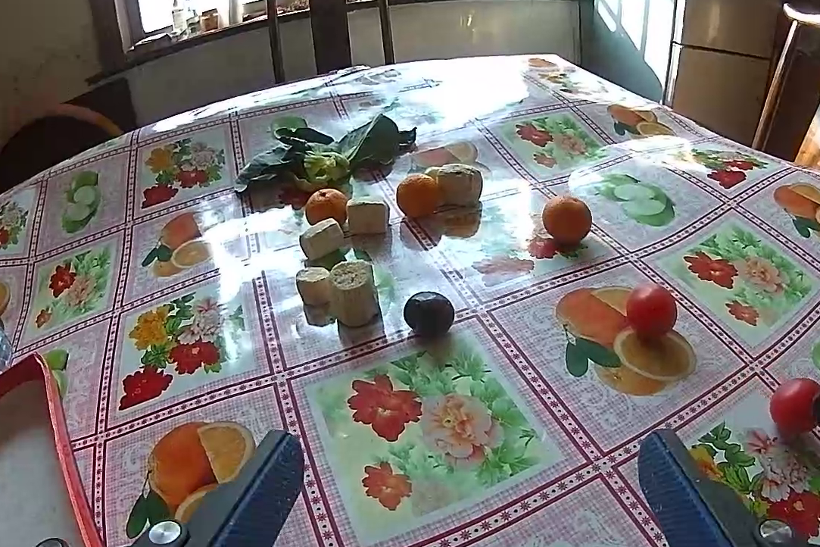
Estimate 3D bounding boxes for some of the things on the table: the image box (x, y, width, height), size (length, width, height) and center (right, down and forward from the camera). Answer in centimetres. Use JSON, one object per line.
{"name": "dark round fruit", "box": [404, 292, 51, 45], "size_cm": [2.6, 1.4, 2.0], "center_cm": [1.1, 2.6, 26.1]}

